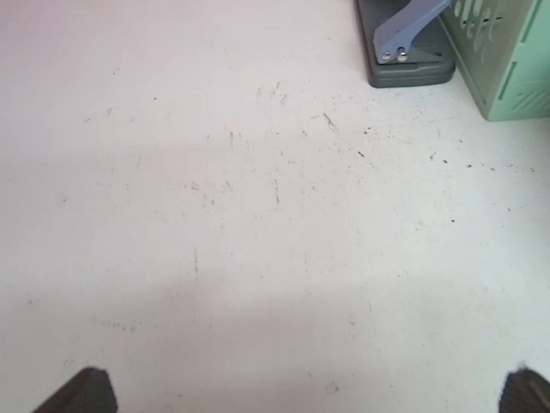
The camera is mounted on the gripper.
Point x=96, y=183 — depth? [meters] Number only.

0.235

How far off is point x=105, y=132 from whoever took this picture? [meters] Number only.

0.258

What's the camera depth reading for point x=31, y=188? [meters] Number only.

0.238

Give the depth of point x=55, y=197 relative to the camera. [meters] Number only.

0.232

distance camera point x=230, y=121
[meters] Number only.

0.253

What's the camera depth reading for point x=369, y=105? [meters] Number only.

0.250

From point x=31, y=188, how far is point x=96, y=183? [meters] Number only.

0.036

Does point x=504, y=128 lie beyond 0.11 m of the camera?

Yep.

